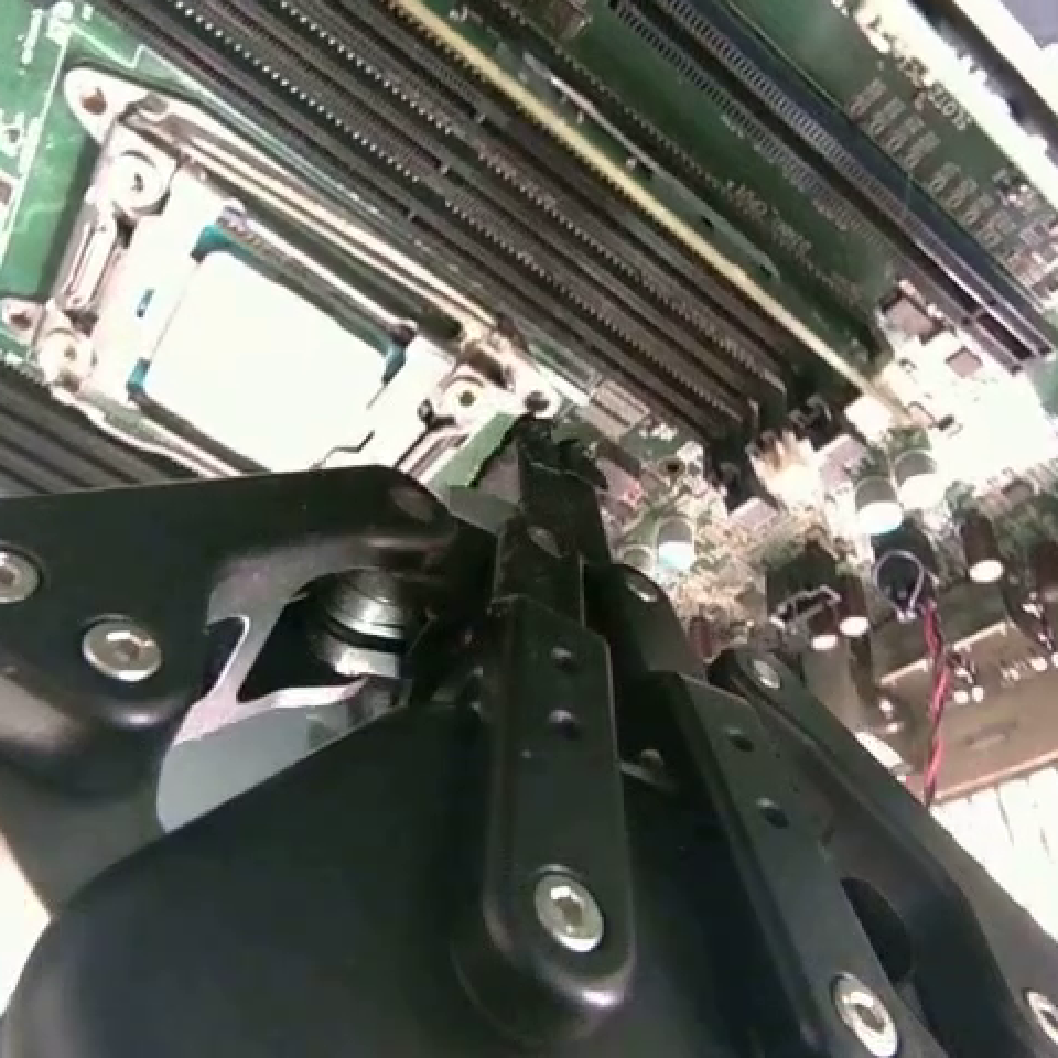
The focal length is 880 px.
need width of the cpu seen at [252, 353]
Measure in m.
0.040 meters or so.
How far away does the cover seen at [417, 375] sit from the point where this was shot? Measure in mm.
It's about 167 millimeters away.
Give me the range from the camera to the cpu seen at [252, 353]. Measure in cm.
Its depth is about 16.8 centimeters.
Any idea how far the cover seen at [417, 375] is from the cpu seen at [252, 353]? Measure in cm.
Roughly 3.2 centimeters.
